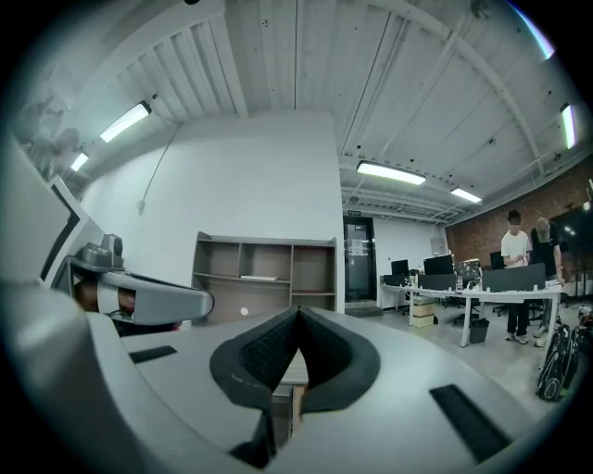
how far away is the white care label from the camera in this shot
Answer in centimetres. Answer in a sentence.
I'd need a view that shows the white care label, and this one doesn't.
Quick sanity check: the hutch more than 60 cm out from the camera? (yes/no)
Yes.
